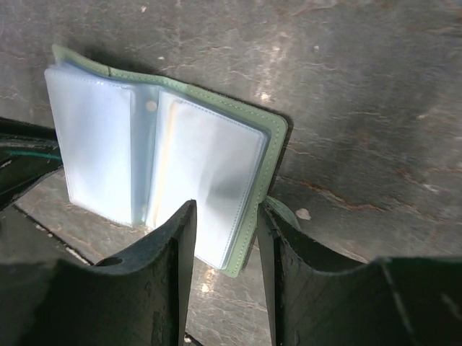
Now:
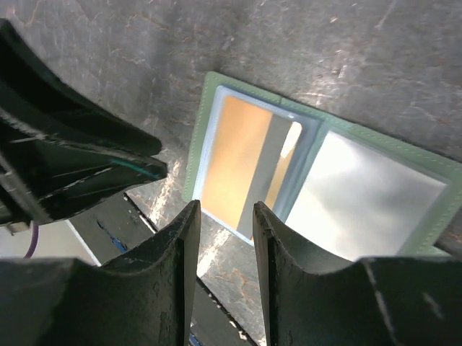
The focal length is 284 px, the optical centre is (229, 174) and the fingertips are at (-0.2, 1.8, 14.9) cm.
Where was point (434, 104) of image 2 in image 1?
[244, 63]
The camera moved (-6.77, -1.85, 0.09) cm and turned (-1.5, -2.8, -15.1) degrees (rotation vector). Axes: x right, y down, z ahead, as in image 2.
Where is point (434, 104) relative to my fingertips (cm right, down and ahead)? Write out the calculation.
Match in image 1: (244, 63)
Lens distortion: small
Corrected for the turn = (244, 63) rotated by (1.5, 2.8, 15.1) degrees = (288, 63)
Shift in x = 288 − 434 = -146 px
Pixels from centre = 288 − 229 = 59 px
Depth = (focal length × move right − pixels from centre × move ahead) ÷ shift = (284 × (-6.77) − 59 × 0.09) ÷ (-146) = (-1922.68 − 5.31) ÷ (-146) = -1927.99 ÷ (-146) = 13.2 cm
Right of the camera ≈ 9.7 cm
Down from the camera ≈ -3.3 cm
From the fingertips = (right, down, depth) − fingertips = (9.7, -3.3, 13.2) − (-0.2, 1.8, 14.9) = (9.9, -5.1, -1.7) cm
Is that point where the fingertips would close? no
